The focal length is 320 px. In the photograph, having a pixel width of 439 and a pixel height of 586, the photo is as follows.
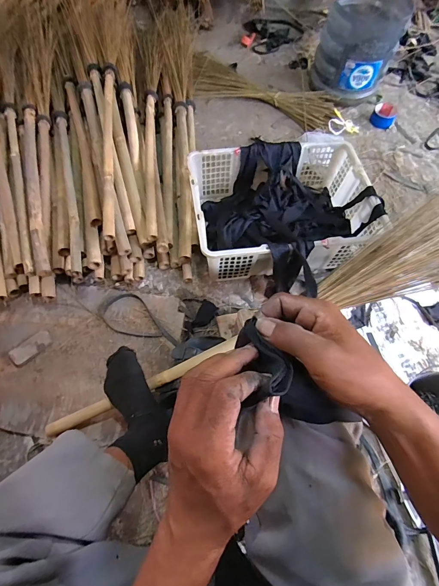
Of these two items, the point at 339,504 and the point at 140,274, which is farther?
the point at 140,274

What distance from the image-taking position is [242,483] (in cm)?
23.9

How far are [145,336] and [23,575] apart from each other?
20.83 inches

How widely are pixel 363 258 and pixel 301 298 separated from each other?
0.429 meters

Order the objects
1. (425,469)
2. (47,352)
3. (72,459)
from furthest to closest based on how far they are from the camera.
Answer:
(47,352)
(72,459)
(425,469)

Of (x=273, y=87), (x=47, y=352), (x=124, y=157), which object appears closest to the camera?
(x=47, y=352)

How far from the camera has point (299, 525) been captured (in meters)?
0.328

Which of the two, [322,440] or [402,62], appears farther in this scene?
[402,62]

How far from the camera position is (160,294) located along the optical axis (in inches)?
34.04

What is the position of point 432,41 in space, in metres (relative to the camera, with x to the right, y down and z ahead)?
(0.849, -1.000, 1.280)

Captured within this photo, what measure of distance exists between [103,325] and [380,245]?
671 mm

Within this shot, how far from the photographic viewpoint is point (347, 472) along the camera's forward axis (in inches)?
13.01

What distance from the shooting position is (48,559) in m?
0.320

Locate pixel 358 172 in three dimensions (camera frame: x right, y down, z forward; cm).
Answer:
(37.1, -32.2, 85.7)

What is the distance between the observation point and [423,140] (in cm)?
110.1

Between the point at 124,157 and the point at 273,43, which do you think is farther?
the point at 273,43

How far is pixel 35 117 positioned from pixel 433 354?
131.9cm

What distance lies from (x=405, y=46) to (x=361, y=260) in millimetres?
1201

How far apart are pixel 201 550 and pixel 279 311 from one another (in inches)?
7.79

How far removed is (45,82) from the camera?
103.6cm

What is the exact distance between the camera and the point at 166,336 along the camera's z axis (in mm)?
804

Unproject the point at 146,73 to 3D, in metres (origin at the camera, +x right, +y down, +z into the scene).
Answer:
(-0.262, -0.783, 1.145)

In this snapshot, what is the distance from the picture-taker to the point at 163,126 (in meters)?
1.077
